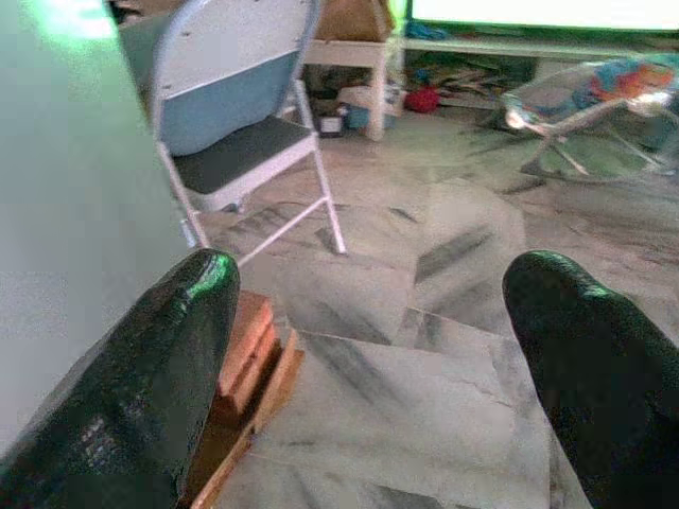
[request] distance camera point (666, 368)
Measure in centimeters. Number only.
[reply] 6.2
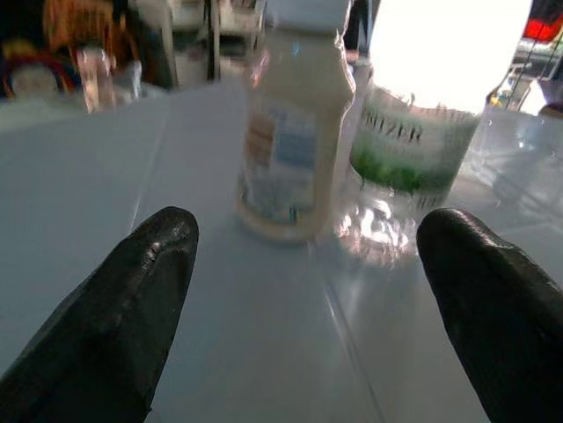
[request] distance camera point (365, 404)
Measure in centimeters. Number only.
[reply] 12.8
